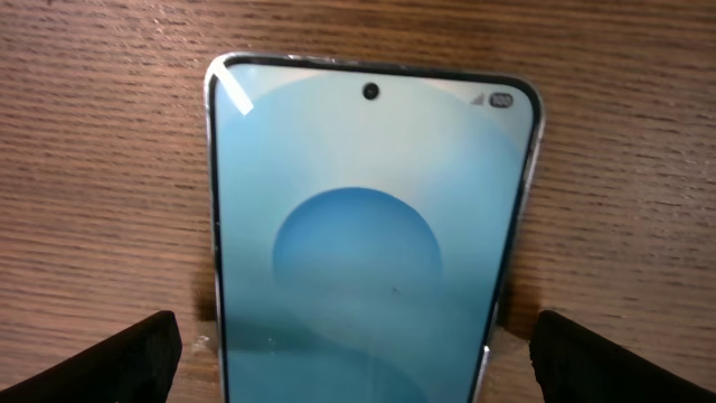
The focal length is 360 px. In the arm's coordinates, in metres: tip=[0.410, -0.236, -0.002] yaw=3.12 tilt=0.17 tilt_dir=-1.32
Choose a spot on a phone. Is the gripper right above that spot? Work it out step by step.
Phone: pixel (371, 156)
Going straight down, the gripper lands at: (354, 331)
Error right in the image ≈ 0.004 m
Error up in the image ≈ 0.047 m
Image right, in the arm's axes = (cos(yaw), sin(yaw)) = (cos(3.12), sin(3.12)) = (-1.000, 0.022)
Image up, in the arm's axes = (-sin(yaw), cos(yaw)) = (-0.022, -1.000)
Move = error right · image right + error up · image up = 0.004 · (-1.000, 0.022) + 0.047 · (-0.022, -1.000) = (-0.005, -0.047) m
Goal = tip + move = (0.410, -0.236) + (-0.005, -0.047) = (0.405, -0.283) m
Length of the move = √((-0.005)² + (-0.047)²) = 0.047 m
Lined up (within 0.02 m)? 0.047 ≥ 0.02, so no
